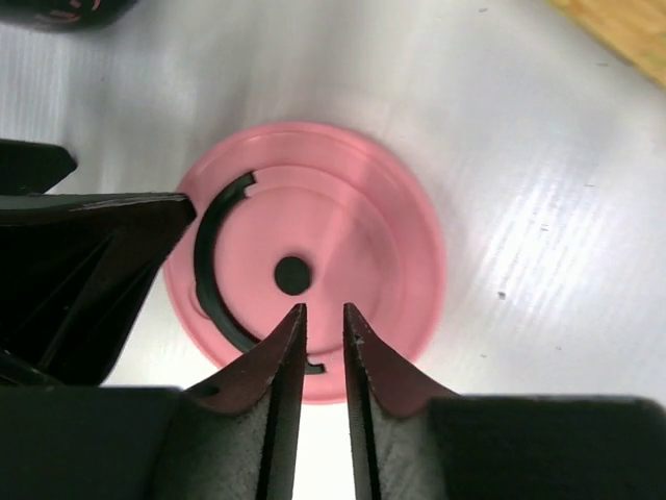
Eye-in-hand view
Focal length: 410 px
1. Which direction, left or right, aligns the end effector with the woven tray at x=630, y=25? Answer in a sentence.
The side of the gripper that the woven tray at x=630, y=25 is on is the right.
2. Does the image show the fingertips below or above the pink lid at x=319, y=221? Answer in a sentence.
In the image, the fingertips are below the pink lid at x=319, y=221.
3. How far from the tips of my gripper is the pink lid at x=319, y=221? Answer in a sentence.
The gap from the gripper tips to the pink lid at x=319, y=221 is around 3.6 centimeters.
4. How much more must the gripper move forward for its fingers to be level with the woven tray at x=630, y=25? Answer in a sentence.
The axial distance from the jaws to the woven tray at x=630, y=25 is 4.4 centimeters.
